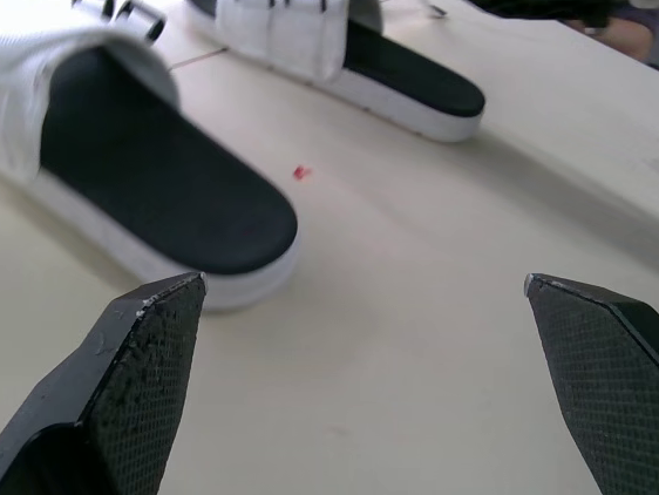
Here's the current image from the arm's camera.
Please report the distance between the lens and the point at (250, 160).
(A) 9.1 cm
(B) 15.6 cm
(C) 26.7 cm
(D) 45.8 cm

C

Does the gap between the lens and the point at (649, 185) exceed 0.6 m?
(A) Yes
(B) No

B

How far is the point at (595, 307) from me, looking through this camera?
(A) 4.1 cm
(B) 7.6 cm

B

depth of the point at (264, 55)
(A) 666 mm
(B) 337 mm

B

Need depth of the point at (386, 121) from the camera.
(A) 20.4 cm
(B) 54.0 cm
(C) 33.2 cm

C

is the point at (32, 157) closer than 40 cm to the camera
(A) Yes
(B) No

A

